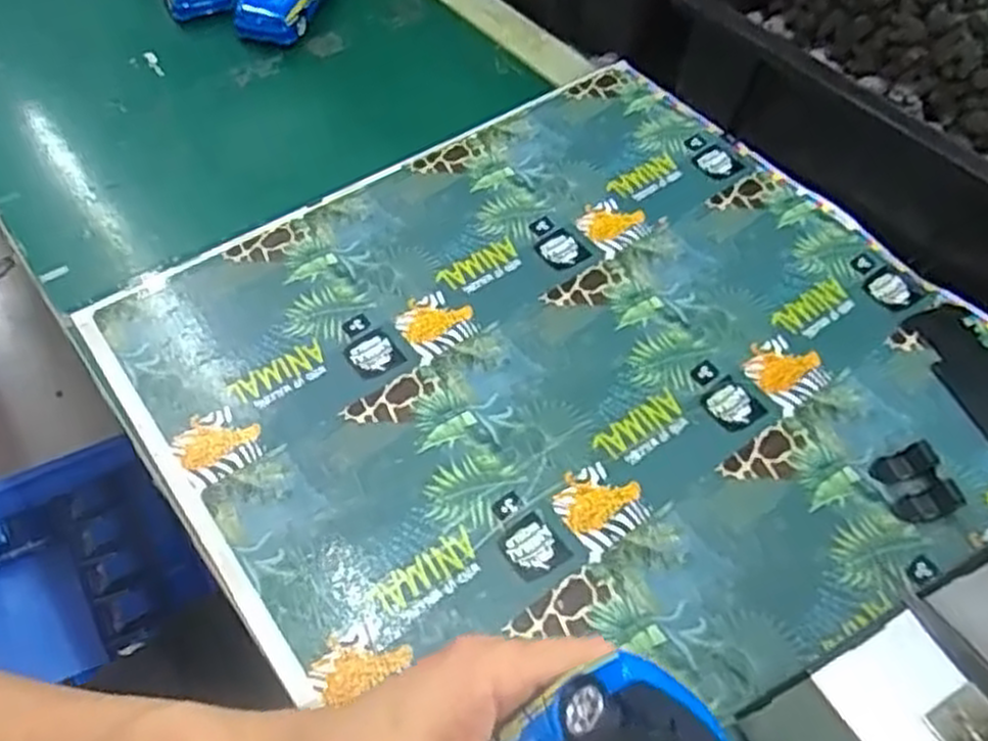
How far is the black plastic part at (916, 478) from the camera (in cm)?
41.5
